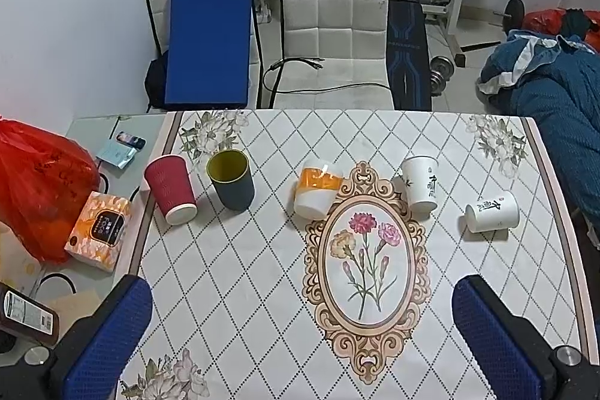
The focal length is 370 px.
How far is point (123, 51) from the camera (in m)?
1.108
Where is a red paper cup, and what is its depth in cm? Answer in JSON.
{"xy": [169, 180], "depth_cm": 64.4}
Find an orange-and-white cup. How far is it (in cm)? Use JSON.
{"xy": [319, 182], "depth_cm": 63.4}
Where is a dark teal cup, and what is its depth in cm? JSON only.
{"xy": [229, 169], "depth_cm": 64.4}
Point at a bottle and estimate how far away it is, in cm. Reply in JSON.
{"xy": [2, 307], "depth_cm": 39.9}
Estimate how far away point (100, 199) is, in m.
0.642
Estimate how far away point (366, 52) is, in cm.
140.6
